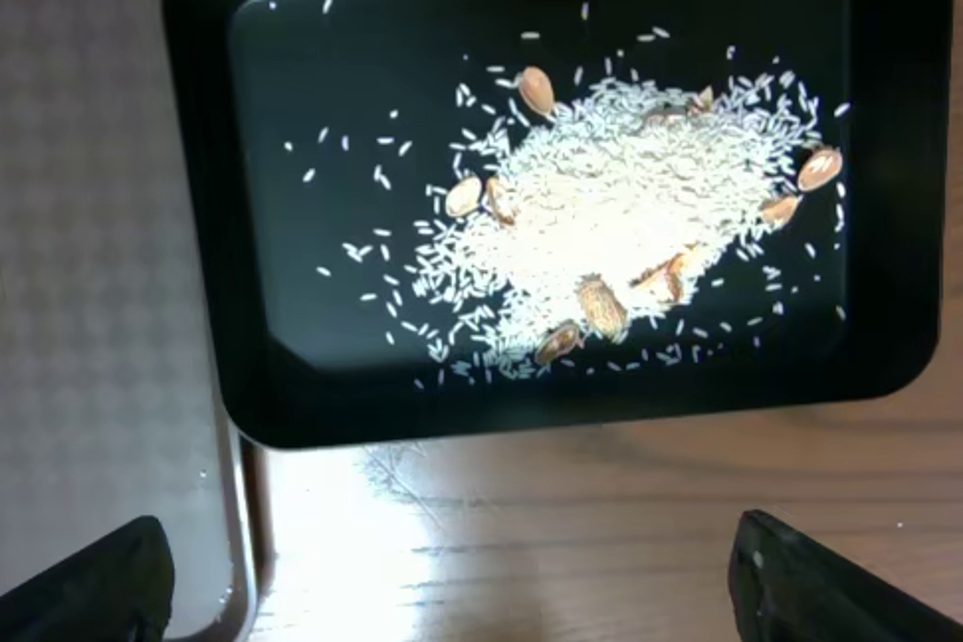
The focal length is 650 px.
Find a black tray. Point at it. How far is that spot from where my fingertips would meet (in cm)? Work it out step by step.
Where the fingertips would meet: pixel (436, 572), depth ~ 9.5 cm
Black tray: pixel (292, 70), depth ~ 26.0 cm
Ahead = object depth - fingertip depth = 26.0 - 9.5 = 16.5 cm
Right of the fingertips ~ -5.9 cm
Down from the fingertips ~ -14.2 cm
Distance = sqrt(ahead**2 + right**2 + down**2) = sqrt(16.5**2 + (-5.9)**2 + (-14.2)**2) = 22.6 cm
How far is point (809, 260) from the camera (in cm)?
27.1
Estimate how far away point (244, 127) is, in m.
0.263
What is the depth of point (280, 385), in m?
0.279
